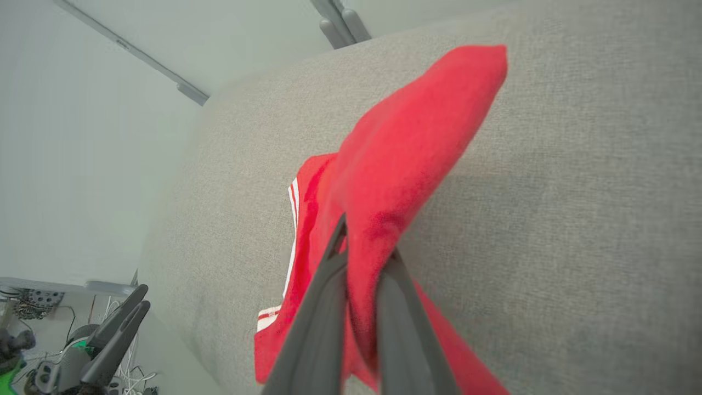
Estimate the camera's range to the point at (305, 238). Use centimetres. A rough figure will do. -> 23cm.
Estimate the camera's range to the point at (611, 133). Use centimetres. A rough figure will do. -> 16cm.
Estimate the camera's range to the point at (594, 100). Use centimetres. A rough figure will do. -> 17cm.
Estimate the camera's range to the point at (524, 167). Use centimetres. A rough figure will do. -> 17cm.
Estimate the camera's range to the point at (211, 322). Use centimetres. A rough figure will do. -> 32cm.
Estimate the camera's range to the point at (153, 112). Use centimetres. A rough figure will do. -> 111cm.
